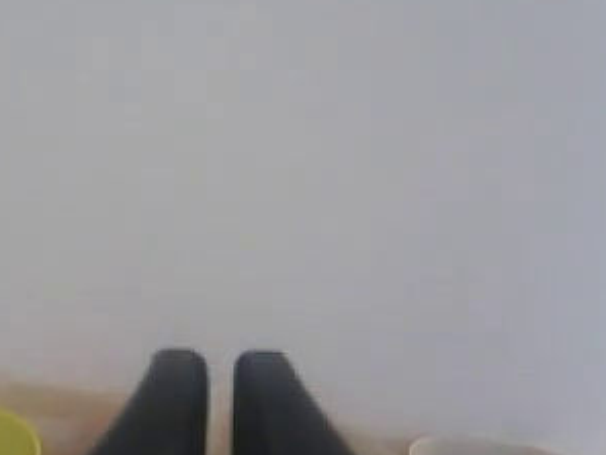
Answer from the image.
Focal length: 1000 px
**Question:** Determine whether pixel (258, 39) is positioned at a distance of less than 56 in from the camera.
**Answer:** yes

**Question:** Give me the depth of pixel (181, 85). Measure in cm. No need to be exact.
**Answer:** 66

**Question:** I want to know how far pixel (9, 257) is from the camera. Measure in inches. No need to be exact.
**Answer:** 27

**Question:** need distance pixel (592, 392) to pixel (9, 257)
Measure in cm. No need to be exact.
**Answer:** 48

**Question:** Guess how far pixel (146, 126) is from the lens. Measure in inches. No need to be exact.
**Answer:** 26

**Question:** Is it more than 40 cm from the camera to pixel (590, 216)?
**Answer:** yes

